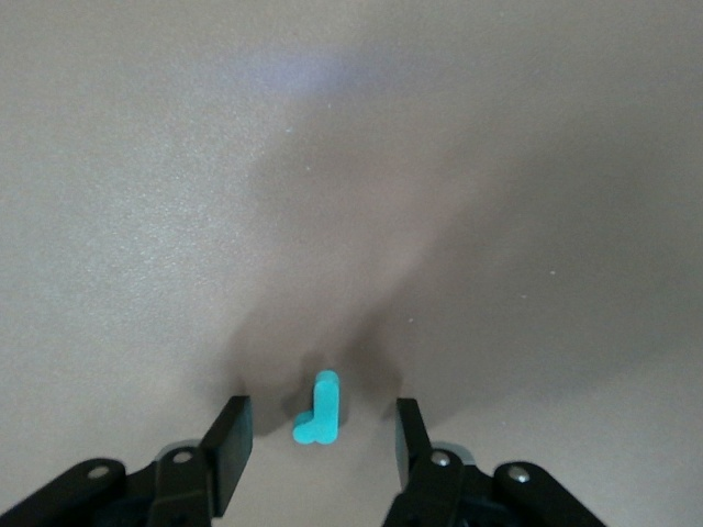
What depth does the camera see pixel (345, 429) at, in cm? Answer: around 16.0 cm
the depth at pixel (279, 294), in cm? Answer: around 14.9 cm
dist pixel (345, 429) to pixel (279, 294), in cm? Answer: around 5.8 cm
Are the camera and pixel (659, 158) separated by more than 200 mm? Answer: no
